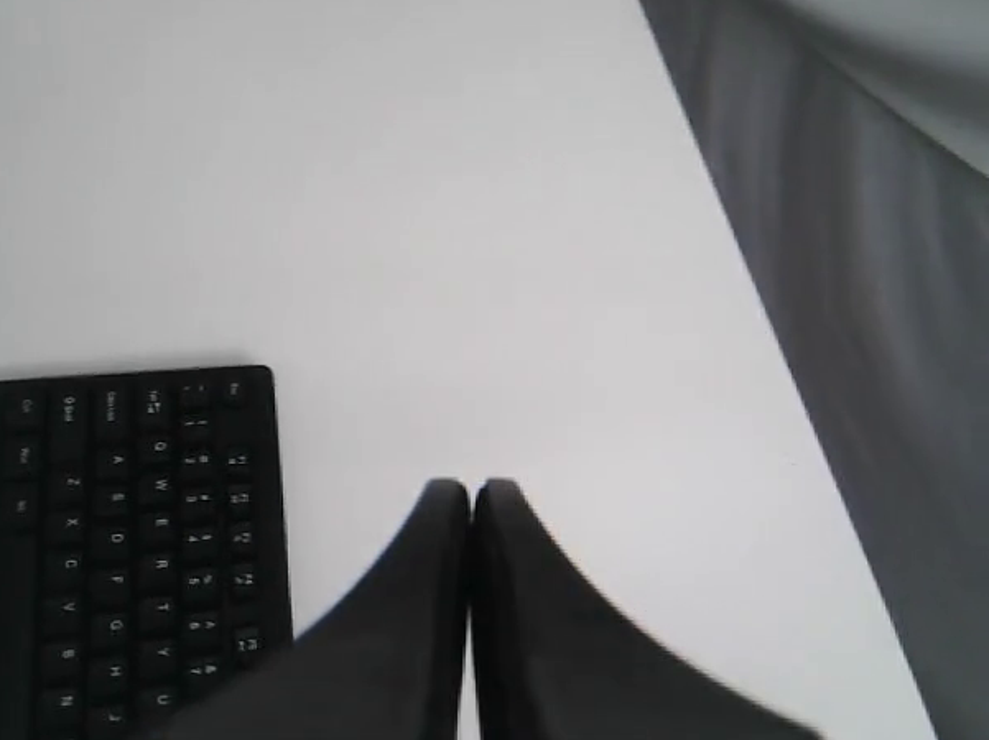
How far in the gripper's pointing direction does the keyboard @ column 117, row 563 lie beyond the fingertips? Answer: 8.4 inches.
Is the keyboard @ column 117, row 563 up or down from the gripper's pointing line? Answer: The gripper should go down.
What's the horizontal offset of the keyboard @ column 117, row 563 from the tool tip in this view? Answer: 6.1 inches left or so.
